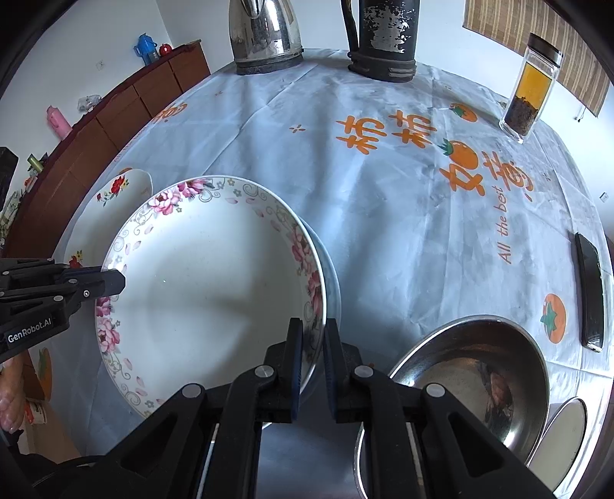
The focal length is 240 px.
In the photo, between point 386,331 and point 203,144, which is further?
point 203,144

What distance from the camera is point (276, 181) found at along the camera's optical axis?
0.725ft

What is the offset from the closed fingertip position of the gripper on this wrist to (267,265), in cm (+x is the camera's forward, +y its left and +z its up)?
(2.7, 2.9, 3.5)

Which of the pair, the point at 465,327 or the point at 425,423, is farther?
the point at 465,327

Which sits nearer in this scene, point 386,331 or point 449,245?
point 386,331

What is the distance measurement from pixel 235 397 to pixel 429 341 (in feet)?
0.28

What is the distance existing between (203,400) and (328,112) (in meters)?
0.33

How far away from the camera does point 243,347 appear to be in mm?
144

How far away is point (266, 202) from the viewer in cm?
14.9

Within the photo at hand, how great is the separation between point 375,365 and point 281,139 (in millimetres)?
253

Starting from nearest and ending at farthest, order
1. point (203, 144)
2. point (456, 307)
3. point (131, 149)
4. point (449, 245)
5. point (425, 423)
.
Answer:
point (425, 423) → point (456, 307) → point (449, 245) → point (203, 144) → point (131, 149)

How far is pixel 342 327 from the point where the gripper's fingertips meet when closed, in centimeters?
3.9

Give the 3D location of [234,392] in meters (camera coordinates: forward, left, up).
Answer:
(0.065, 0.024, -0.041)

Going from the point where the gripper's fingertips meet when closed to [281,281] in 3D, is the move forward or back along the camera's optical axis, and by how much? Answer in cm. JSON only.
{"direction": "forward", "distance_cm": 2.1}

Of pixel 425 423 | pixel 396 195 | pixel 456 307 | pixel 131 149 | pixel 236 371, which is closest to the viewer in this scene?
pixel 425 423

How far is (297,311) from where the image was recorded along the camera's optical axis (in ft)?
0.46

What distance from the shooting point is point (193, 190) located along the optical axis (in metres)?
0.15

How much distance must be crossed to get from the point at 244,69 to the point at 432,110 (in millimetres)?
396

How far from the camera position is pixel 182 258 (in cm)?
16.4

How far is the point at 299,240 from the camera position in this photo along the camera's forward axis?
13.8 cm

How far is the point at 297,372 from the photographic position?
81 millimetres

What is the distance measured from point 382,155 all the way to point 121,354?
0.30 metres

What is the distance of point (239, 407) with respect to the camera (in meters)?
0.06

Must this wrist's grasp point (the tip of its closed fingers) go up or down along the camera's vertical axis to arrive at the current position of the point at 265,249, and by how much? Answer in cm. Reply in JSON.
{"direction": "up", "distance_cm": 4.7}

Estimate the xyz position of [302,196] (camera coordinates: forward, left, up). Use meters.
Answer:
(0.210, 0.006, 0.062)

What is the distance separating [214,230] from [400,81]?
0.42 metres

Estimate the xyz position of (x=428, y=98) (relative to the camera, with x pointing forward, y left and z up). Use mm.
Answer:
(289, -203, 282)
